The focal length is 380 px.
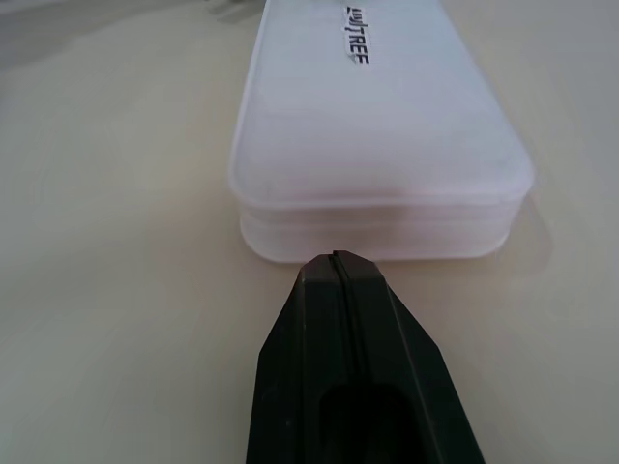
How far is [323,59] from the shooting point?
0.418 ft

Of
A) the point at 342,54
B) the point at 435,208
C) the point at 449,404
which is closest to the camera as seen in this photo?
the point at 449,404

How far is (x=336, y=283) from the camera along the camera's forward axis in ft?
0.232

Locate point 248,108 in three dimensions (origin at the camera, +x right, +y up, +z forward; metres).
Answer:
(-0.017, 0.037, 0.113)

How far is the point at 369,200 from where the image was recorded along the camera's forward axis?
91 mm

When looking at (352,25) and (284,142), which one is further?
(352,25)

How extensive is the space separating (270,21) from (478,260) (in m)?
0.116

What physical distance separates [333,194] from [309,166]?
0.010m

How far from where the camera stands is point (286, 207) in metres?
0.093

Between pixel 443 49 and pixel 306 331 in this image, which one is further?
pixel 443 49

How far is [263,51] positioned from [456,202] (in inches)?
3.39

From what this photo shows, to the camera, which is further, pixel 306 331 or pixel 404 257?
pixel 404 257

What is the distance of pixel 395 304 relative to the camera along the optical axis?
0.068 metres

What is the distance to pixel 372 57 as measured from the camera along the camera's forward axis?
128 millimetres

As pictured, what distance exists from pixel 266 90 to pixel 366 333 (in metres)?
0.085

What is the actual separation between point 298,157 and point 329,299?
4.5cm

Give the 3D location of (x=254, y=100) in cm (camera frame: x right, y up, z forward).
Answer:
(-1.5, 4.0, 11.5)

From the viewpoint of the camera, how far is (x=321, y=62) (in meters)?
0.127

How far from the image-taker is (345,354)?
5.9cm

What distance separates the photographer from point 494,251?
0.367 ft

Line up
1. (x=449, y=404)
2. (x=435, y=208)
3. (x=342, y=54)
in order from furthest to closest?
(x=342, y=54) > (x=435, y=208) > (x=449, y=404)

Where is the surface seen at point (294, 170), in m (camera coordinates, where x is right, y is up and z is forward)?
(-0.002, 0.015, 0.096)

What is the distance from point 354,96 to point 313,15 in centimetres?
5.7
